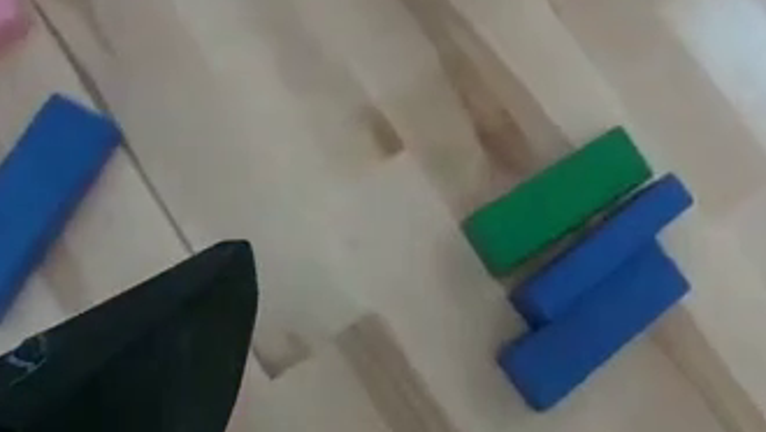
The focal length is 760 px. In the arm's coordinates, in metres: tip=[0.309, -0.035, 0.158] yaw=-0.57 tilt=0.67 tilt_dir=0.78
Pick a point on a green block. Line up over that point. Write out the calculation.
Green block: pixel (555, 198)
Spot straight below the gripper: (416, 338)
Gap right in the picture: about 0.050 m
Gap up in the picture: about 0.051 m
Picture right, in the arm's axes = (cos(yaw), sin(yaw)) = (cos(-0.57), sin(-0.57)) = (0.842, -0.540)
Picture up, in the arm's axes = (-sin(yaw), cos(yaw)) = (0.540, 0.842)
Move = gap right * picture right + gap up * picture up = 0.050 * (0.842, -0.540) + 0.051 * (0.540, 0.842) = (0.070, 0.016) m
Target = tip + move = (0.309, -0.035) + (0.070, 0.016) = (0.379, -0.019) m
Distance to move = sqrt(0.070^2 + 0.016^2) = 0.072 m
Lined up already (within 0.02 m)? 0.072 >= 0.02, so no
